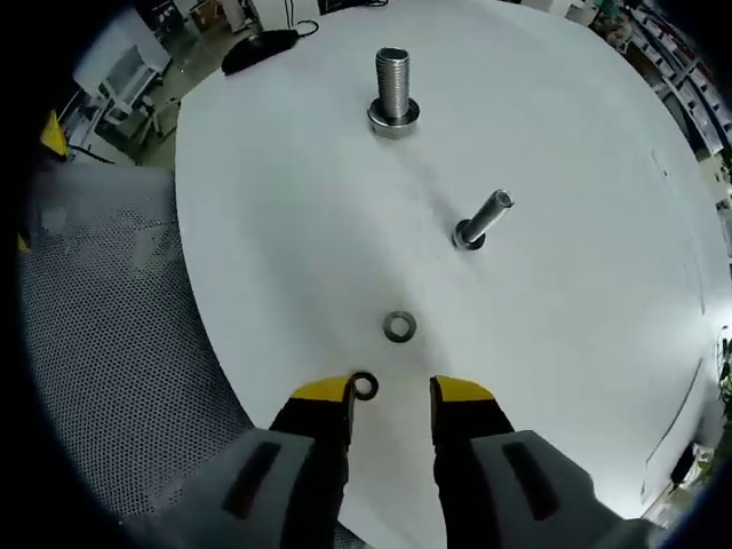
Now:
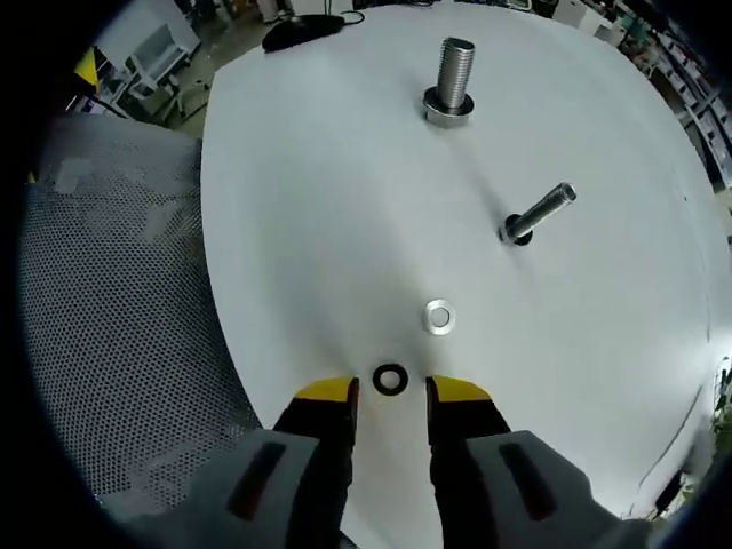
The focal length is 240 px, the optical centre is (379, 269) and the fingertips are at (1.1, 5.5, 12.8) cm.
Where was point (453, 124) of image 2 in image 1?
[400, 133]
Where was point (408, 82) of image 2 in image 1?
[359, 94]
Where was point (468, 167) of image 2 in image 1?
[417, 176]
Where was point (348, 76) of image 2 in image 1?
[301, 95]
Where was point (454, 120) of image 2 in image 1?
[401, 130]
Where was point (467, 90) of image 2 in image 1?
[411, 97]
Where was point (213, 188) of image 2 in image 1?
[189, 214]
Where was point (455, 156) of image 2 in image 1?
[405, 165]
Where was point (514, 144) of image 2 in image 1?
[465, 144]
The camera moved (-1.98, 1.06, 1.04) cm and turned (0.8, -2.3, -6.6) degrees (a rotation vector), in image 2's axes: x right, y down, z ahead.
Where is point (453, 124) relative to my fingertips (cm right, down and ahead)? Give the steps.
Match in image 1: (400, 133)
Lens distortion: too large to triangulate
Depth ≈ 13.8 cm
Right of the camera ≈ 5.1 cm
Down from the camera ≈ -10.1 cm
Offset = (right, down, depth) - fingertips = (5.1, -10.1, 13.8) - (1.1, 5.5, 12.8) = (4.0, -15.6, 1.0) cm
Between the fingers? no
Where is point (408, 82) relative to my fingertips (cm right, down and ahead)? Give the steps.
Match in image 1: (359, 94)
Lens distortion: too large to triangulate
Depth ≈ 15.9 cm
Right of the camera ≈ 2.5 cm
Down from the camera ≈ -16.1 cm
Offset = (right, down, depth) - fingertips = (2.5, -16.1, 15.9) - (1.1, 5.5, 12.8) = (1.4, -21.6, 3.1) cm
Between the fingers? no
